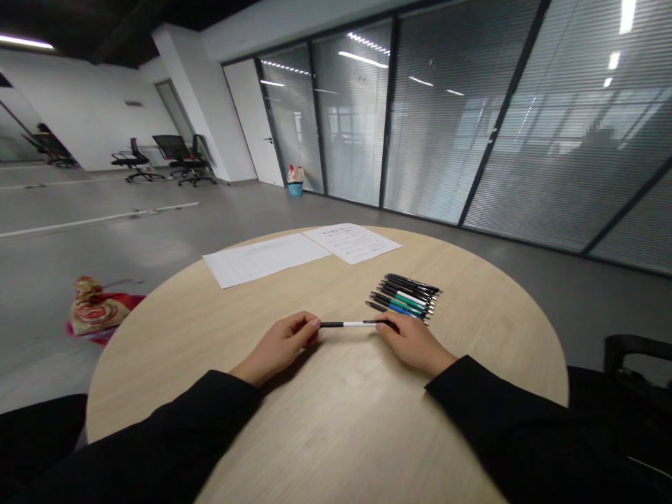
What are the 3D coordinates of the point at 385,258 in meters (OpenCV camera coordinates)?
(0.151, 0.027, 0.648)

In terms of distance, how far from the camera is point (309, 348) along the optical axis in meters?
0.386

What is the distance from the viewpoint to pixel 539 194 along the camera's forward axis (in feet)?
8.837

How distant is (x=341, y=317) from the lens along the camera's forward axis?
0.443 m

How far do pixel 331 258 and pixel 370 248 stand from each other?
0.136 metres

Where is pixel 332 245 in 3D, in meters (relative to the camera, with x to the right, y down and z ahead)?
(-0.007, -0.026, 0.730)

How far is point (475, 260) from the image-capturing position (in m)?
0.612

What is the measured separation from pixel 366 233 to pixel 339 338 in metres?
0.512

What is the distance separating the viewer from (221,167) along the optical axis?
17.344 feet

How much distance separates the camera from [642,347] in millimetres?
453

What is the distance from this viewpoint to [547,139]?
6.606 meters

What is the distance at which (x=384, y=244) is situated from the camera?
0.727 metres

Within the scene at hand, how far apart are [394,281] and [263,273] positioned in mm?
333

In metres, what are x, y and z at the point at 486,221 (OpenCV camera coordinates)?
(1.740, -0.464, 2.366)

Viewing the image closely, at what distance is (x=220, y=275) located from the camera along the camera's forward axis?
23.64 inches
